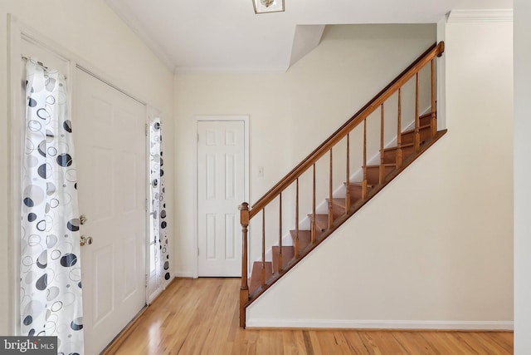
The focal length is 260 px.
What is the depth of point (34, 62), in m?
1.292
